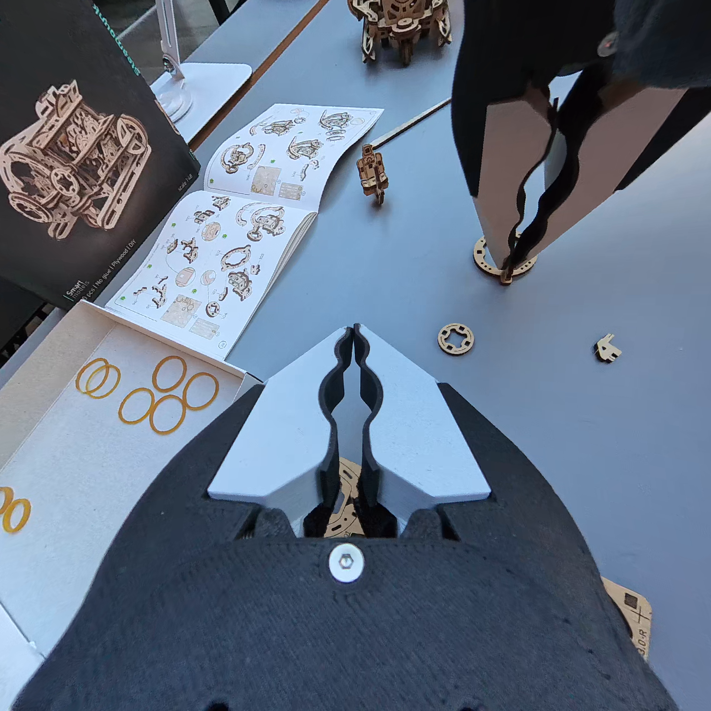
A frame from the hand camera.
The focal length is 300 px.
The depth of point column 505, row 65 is 0.10m.
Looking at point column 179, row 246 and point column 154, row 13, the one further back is point column 154, row 13.
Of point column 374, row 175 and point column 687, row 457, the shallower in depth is point column 687, row 457.
